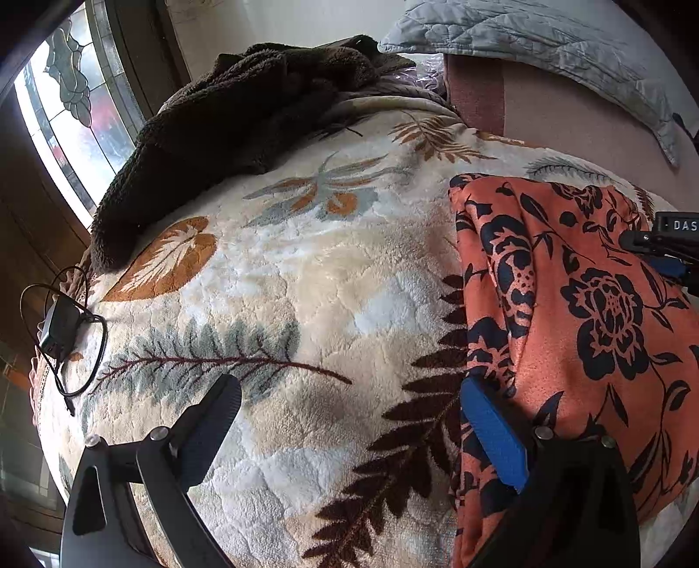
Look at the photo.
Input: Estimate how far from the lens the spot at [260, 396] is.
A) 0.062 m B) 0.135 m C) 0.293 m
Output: B
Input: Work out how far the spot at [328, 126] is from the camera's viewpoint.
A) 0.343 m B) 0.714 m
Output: A
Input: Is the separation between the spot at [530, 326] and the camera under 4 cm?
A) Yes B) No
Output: B
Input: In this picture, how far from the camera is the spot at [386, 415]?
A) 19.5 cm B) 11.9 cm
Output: B
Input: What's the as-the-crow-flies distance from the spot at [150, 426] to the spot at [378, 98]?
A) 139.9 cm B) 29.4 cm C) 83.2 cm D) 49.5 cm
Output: D
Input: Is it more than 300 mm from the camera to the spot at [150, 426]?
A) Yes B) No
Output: B
